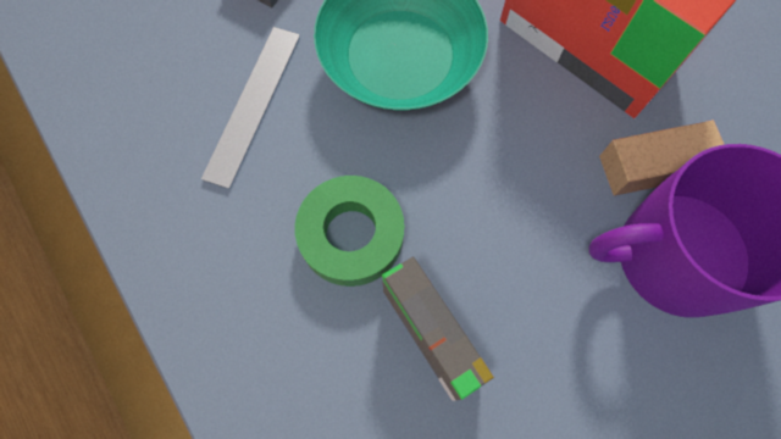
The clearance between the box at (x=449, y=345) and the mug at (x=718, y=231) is 8.7 cm.
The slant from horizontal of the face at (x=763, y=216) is 88 degrees.
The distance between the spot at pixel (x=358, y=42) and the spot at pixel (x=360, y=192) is 11.7 cm.
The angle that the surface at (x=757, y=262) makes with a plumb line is 4 degrees.
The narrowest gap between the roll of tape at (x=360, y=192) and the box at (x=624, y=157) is 13.8 cm.
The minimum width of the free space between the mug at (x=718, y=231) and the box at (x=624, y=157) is 0.6 cm.
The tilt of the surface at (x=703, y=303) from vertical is 1 degree.
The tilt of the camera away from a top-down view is 18 degrees.
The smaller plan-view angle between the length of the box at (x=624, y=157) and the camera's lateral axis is 12 degrees.
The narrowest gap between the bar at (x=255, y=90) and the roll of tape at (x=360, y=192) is 5.2 cm.
